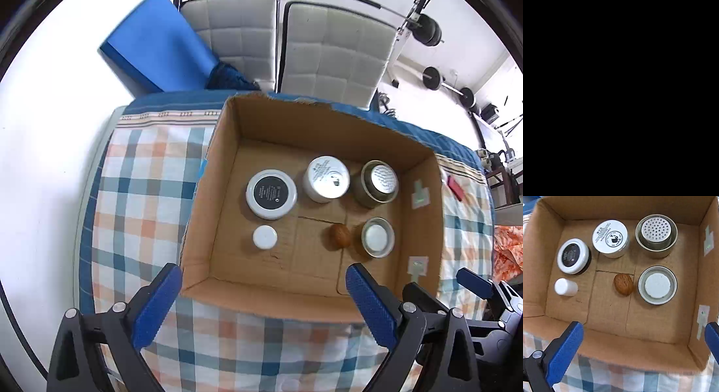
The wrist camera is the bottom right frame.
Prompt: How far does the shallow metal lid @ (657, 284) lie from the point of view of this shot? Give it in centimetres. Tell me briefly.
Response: Somewhere near 24.5 centimeters.

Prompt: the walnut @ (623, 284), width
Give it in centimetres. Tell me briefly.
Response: My estimate is 3.3 centimeters.

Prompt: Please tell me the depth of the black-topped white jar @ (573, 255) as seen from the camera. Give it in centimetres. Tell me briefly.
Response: About 26.6 centimeters.

